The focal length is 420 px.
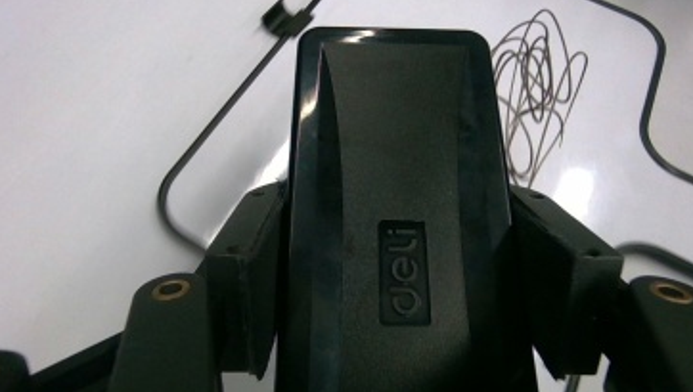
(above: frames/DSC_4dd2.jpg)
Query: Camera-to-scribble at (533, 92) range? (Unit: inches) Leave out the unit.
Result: 7.3
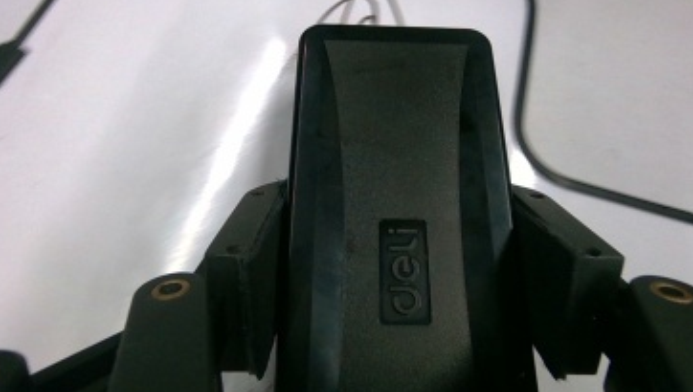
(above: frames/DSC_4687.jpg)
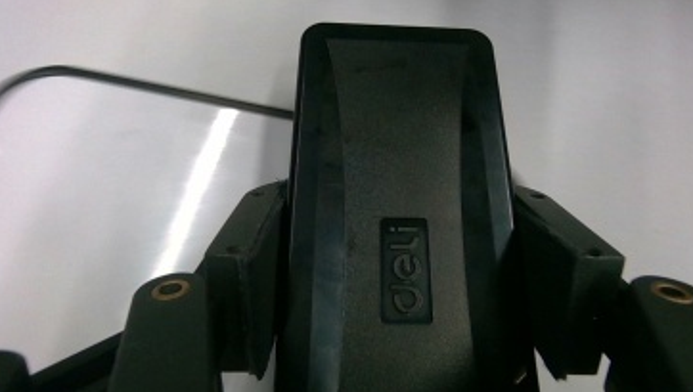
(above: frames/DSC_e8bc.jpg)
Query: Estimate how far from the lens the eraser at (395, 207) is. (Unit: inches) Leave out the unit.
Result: 3.2
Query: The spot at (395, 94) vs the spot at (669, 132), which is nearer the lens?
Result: spot at (395, 94)
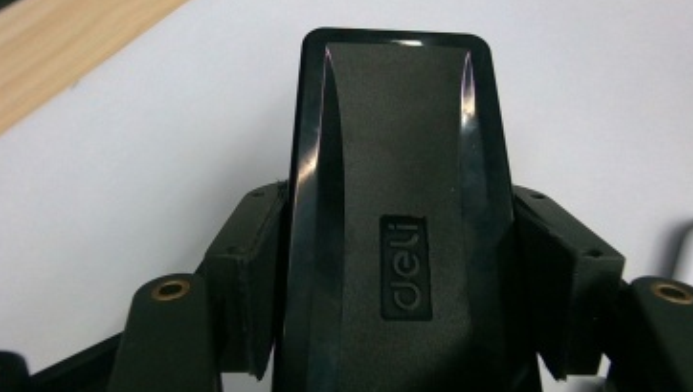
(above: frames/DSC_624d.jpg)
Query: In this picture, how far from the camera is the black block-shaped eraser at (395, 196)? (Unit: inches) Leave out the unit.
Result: 3.2
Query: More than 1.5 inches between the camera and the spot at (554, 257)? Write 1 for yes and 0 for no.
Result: 1
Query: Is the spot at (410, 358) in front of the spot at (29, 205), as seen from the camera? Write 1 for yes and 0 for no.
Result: 1
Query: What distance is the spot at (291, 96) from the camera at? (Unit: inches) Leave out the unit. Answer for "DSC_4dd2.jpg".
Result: 7.2
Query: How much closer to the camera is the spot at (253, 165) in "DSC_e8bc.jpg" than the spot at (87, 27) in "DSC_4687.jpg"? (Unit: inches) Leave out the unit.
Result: 0.8
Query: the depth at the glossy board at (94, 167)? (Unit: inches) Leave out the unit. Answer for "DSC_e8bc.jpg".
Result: 4.8
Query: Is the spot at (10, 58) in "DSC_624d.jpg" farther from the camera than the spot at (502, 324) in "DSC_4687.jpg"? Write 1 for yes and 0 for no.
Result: 1
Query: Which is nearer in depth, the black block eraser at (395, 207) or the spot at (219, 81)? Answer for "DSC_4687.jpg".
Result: black block eraser at (395, 207)
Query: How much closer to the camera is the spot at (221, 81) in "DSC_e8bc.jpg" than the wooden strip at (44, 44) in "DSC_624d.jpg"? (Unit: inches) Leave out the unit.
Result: 1.3
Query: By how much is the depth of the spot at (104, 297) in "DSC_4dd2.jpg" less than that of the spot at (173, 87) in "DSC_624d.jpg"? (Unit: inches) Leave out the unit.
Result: 1.6
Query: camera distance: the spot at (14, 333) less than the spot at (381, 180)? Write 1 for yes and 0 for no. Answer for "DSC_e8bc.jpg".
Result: 0
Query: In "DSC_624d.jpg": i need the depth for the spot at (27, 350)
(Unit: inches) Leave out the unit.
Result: 5.4
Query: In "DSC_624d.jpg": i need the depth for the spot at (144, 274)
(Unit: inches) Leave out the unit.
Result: 5.9
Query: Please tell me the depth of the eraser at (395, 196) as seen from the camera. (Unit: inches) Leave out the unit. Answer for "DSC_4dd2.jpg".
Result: 3.2
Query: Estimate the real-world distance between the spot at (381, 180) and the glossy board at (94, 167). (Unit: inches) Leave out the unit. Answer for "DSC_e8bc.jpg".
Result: 3.5
